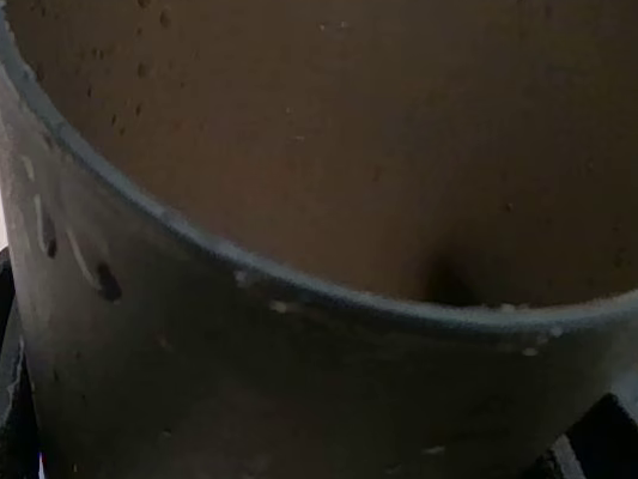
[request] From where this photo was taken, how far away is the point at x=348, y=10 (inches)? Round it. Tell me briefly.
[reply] Along the camera's viewing axis, the point at x=348, y=10 is 5 inches out.
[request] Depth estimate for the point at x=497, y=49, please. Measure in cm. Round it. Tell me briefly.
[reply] In camera coordinates, the point at x=497, y=49 has a depth of 12 centimeters.
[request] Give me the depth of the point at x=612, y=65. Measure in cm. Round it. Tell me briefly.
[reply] The z-distance from the camera to the point at x=612, y=65 is 10 centimeters.
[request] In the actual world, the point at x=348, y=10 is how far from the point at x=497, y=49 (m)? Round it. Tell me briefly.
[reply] The real-world distance between the point at x=348, y=10 and the point at x=497, y=49 is approximately 0.02 meters.
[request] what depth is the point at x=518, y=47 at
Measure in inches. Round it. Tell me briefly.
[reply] The range from the camera to the point at x=518, y=47 is 5 inches.
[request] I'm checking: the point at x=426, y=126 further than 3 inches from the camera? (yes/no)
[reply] Yes
